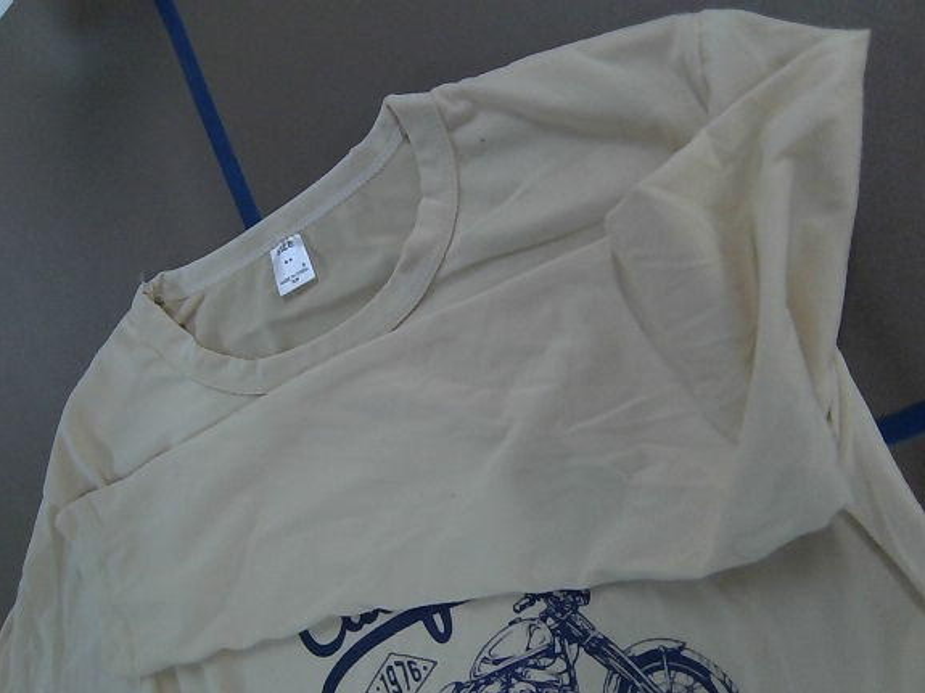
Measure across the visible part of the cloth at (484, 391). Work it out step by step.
Real size ~ 37.2 cm
Opposite edges: (74, 391), (856, 391)
Size in the image = 856 - 74 = 782 px
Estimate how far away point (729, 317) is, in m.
0.247
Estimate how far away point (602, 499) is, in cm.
29.8
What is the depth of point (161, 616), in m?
0.388
